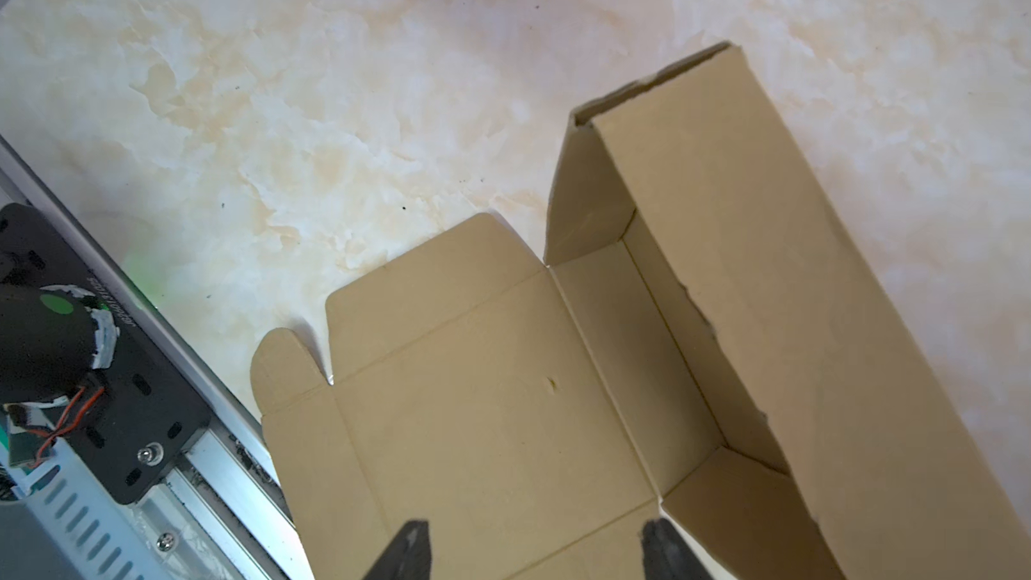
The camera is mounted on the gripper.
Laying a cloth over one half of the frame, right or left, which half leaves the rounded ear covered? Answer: left
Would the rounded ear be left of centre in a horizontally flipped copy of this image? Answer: no
